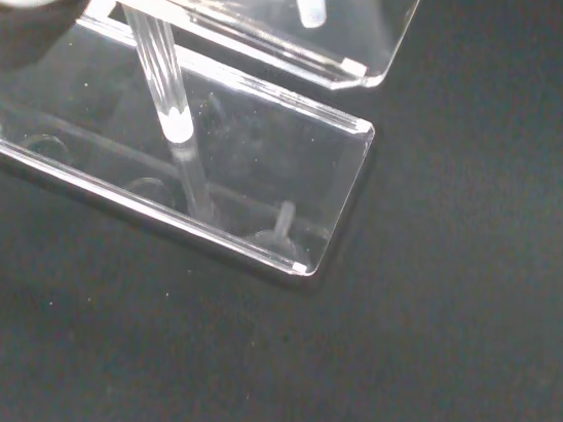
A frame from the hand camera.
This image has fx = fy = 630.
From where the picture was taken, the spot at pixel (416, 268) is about 327 mm away.
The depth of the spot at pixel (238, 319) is 316 mm.
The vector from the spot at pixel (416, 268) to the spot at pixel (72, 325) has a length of 176 mm.
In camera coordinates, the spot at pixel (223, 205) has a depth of 336 mm.
